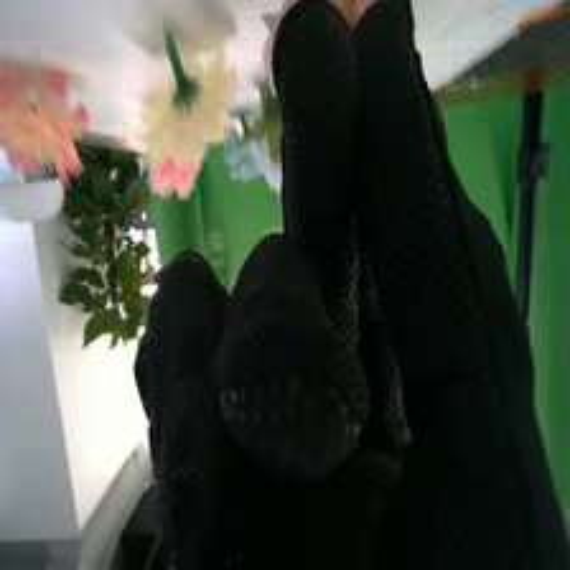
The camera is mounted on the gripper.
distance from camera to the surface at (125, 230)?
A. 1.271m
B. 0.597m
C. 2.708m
C
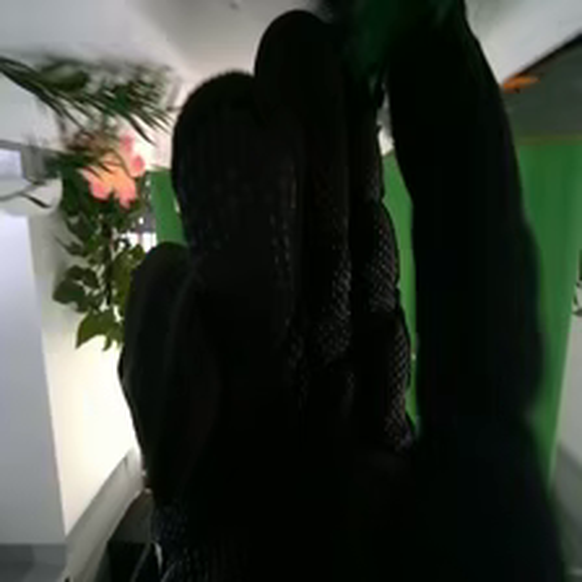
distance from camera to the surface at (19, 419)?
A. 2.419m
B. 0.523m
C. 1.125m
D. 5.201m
A
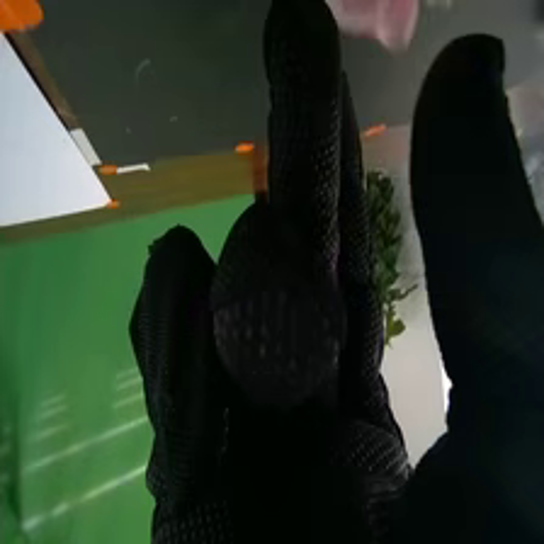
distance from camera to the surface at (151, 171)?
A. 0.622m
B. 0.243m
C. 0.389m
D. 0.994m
B
